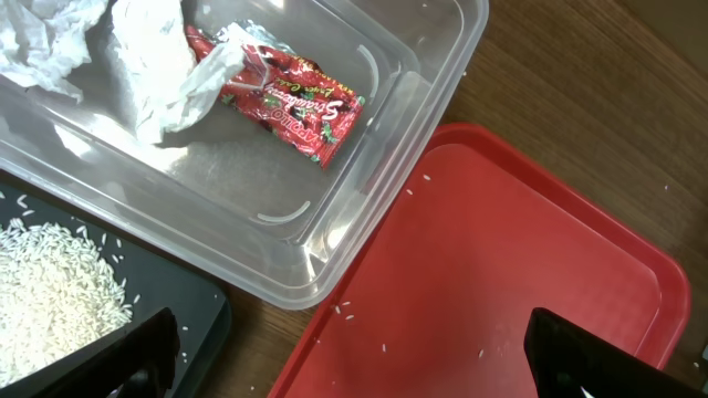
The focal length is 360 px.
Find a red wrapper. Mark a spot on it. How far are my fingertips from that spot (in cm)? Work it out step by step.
Where the fingertips would meet: at (351, 327), depth ≈ 9.5 cm
Red wrapper: at (281, 92), depth ≈ 23.4 cm
Forward = object depth - fingertip depth = 23.4 - 9.5 = 13.9 cm
Right of the fingertips ≈ -4.7 cm
Down from the fingertips ≈ -10.4 cm
Distance = sqrt(forward^2 + right^2 + down^2) = sqrt(13.9^2 + (-4.7)^2 + (-10.4)^2) = 18.0 cm
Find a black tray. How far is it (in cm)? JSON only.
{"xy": [168, 286], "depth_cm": 25.1}
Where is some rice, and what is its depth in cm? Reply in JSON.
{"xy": [62, 296], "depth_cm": 23.8}
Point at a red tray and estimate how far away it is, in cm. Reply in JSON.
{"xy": [492, 244], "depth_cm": 29.4}
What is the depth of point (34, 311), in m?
0.236
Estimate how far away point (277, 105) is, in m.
0.237
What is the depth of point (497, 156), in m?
0.284
